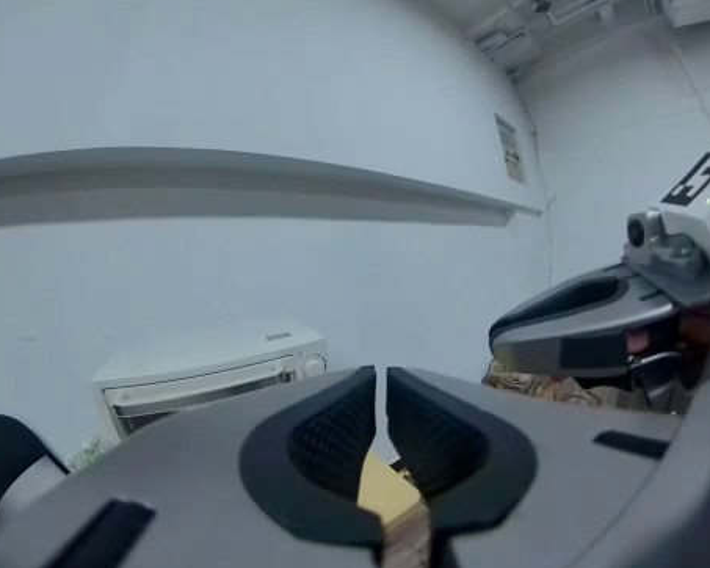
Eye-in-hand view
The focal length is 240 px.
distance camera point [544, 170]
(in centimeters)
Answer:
186.4 centimeters or so.
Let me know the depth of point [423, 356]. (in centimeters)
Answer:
It's 121.7 centimeters away.
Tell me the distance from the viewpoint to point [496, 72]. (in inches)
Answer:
61.0 inches from the camera.
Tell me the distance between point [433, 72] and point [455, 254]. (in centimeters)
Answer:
Around 114.3 centimeters, point to point.
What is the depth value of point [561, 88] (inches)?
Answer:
It's about 56.0 inches away.
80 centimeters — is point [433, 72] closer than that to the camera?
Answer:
nope
